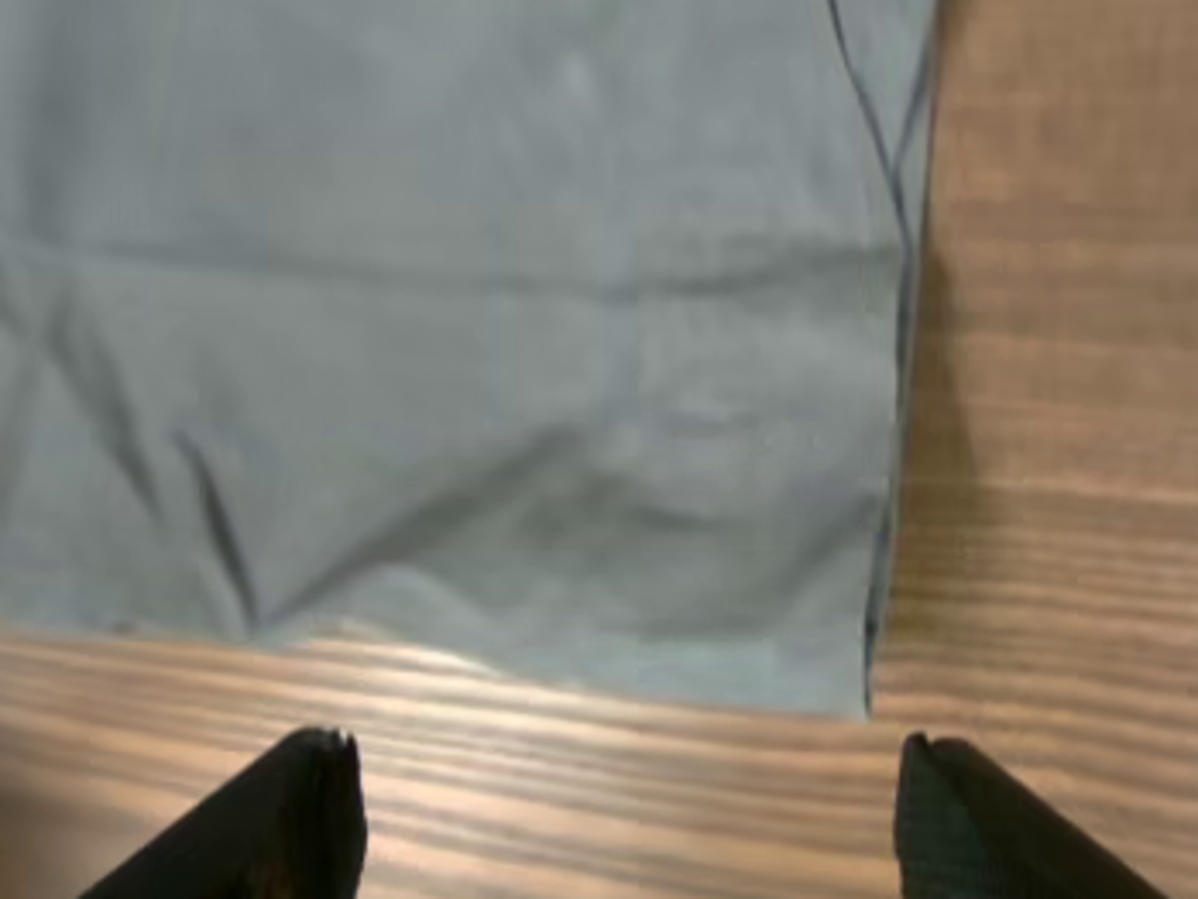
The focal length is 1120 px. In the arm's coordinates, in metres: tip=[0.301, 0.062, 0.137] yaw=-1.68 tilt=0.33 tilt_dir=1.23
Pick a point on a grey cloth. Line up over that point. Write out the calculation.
Grey cloth: at (238, 152)
Going straight down, the gripper lands at: (864, 307)
Offset right in the image ≈ -0.152 m
Offset up in the image ≈ 0.024 m
Image right, in the arm's axes = (cos(yaw), sin(yaw)) = (cos(-1.68), sin(-1.68)) = (-0.109, -0.994)
Image up, in the arm's axes = (-sin(yaw), cos(yaw)) = (0.994, -0.109)
Move = offset right · image right + offset up · image up = -0.152 · (-0.109, -0.994) + 0.024 · (0.994, -0.109) = (0.040, 0.148) m
Goal = tip + move = (0.301, 0.062) + (0.040, 0.148) = (0.341, 0.210) m
Length of the move = √(0.040² + 0.148²) = 0.153 m
Lined up to begin with (within 0.02 m)? 0.153 ≥ 0.02, so no
